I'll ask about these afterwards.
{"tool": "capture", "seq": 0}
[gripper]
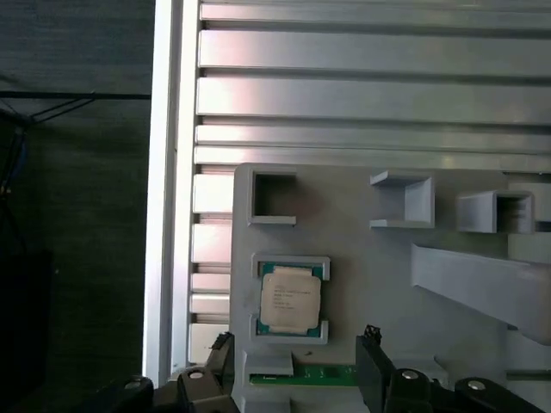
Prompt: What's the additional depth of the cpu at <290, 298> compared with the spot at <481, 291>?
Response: ~7.0 cm.

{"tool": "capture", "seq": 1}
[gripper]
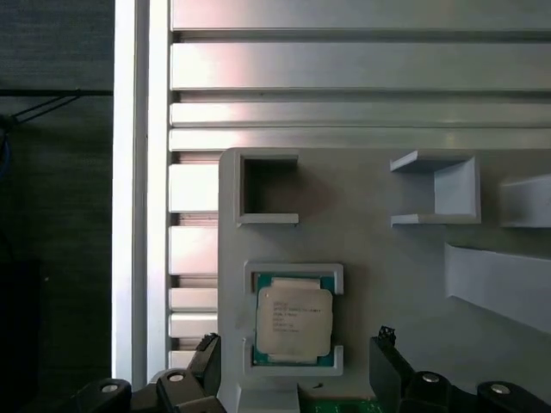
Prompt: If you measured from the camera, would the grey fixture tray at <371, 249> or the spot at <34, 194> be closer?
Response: The grey fixture tray at <371, 249>.

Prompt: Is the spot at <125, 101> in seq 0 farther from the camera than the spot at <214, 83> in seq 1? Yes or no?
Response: Yes.

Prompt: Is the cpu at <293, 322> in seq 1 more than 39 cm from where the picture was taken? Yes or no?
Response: No.

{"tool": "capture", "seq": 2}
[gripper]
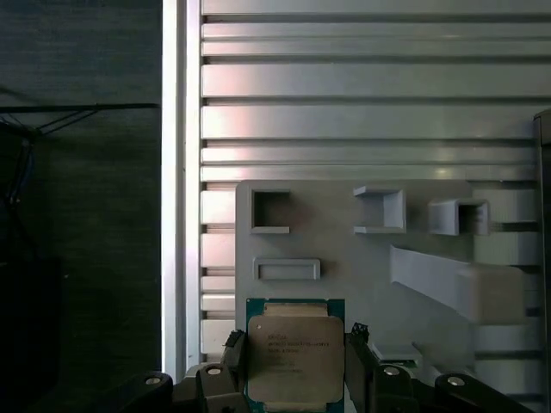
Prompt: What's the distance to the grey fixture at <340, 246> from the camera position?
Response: ~31.0 cm.

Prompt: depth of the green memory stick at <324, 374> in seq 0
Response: ~24.8 cm.

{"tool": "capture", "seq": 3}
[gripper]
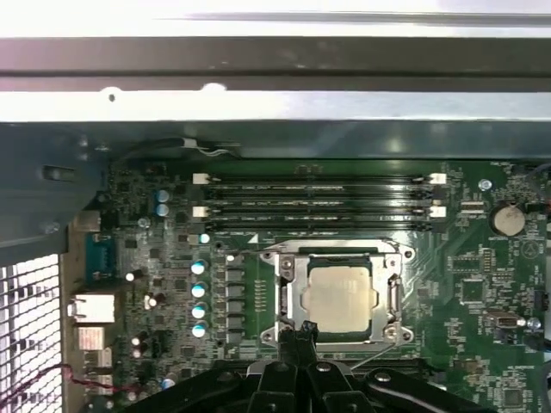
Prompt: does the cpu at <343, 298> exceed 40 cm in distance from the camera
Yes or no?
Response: No.

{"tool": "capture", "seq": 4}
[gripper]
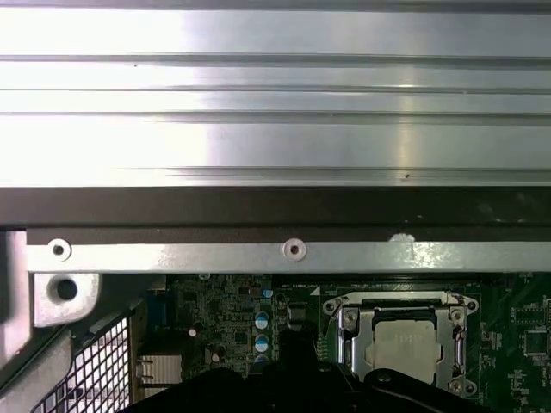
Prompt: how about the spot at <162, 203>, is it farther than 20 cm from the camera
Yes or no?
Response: No.

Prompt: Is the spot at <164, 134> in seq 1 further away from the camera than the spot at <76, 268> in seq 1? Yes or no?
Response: No.

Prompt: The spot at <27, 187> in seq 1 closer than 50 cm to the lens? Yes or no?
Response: No.

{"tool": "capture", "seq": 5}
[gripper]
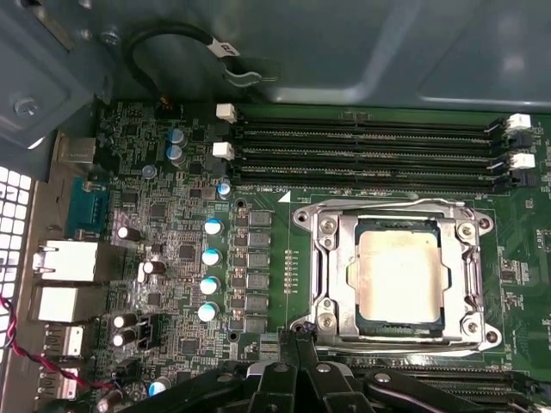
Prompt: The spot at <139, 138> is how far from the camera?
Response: ~18.7 cm.

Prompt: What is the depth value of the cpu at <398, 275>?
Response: ~16.5 cm.

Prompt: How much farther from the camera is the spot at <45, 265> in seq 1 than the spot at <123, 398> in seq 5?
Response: 89.6 cm.

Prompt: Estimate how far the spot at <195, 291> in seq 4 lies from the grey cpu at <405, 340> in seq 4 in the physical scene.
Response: ~13.9 cm.

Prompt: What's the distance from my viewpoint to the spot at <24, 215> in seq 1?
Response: ~106.7 cm.

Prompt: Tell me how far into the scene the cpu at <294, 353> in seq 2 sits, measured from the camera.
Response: ~15.1 cm.

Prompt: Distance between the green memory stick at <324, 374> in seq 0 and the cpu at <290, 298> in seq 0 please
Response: ~6.1 cm.

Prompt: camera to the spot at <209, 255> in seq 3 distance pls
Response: ~22.9 cm.

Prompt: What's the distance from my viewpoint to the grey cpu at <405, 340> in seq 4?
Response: ~21.8 cm.

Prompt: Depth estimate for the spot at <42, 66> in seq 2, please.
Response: ~118.8 cm.

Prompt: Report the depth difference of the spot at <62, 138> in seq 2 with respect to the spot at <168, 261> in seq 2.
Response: ~86.1 cm.

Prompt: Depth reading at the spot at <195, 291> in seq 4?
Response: ~22.4 cm.

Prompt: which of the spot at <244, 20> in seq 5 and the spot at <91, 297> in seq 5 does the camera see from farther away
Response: The spot at <91, 297> in seq 5.

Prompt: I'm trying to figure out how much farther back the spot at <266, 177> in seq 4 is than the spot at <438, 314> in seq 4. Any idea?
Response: ~3.3 cm.

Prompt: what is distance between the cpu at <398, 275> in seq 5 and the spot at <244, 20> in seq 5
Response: ~13.2 cm.

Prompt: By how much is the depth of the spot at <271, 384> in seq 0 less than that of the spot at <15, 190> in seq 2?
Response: 83.2 cm.

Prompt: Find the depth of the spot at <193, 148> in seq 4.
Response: ~24.7 cm.

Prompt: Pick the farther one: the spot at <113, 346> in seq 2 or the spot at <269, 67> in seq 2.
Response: The spot at <113, 346> in seq 2.

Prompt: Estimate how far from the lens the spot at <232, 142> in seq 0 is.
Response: ~27.7 cm.

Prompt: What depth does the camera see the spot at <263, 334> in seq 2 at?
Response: ~15.2 cm.

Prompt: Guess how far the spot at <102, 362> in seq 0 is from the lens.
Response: ~110.0 cm.

